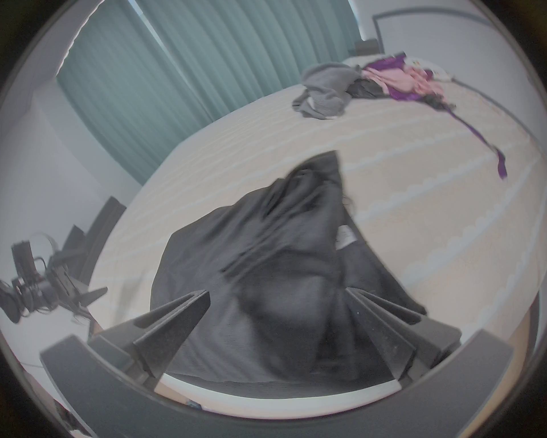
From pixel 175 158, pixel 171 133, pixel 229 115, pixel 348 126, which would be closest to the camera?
pixel 348 126

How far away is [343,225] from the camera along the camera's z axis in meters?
0.14

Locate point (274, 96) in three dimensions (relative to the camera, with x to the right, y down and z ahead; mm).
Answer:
(10, -801, 793)

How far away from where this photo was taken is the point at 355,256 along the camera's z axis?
0.12 meters

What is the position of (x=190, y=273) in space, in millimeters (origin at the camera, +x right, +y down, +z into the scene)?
(-103, 68, 164)

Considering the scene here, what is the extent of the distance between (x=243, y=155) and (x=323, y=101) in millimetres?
222

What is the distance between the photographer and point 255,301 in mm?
115

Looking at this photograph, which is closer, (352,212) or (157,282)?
(352,212)

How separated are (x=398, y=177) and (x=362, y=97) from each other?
370mm

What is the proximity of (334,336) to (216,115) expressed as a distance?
1.81 meters

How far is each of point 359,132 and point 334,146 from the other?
68 millimetres

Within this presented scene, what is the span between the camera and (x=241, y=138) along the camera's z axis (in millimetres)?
427

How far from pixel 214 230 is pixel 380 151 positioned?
26.5cm

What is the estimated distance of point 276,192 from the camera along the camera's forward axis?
16.9cm

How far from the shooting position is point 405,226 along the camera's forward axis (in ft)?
0.38

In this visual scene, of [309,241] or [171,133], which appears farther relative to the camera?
[171,133]

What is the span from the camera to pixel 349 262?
0.12 m

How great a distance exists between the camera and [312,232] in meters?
0.12

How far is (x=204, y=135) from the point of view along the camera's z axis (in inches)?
32.30

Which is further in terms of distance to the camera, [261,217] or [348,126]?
[348,126]

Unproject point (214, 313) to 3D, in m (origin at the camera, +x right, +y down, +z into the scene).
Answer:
(-0.057, 0.090, 0.122)

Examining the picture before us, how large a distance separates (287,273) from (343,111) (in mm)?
402

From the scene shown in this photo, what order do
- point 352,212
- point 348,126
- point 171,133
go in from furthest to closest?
point 171,133 → point 348,126 → point 352,212
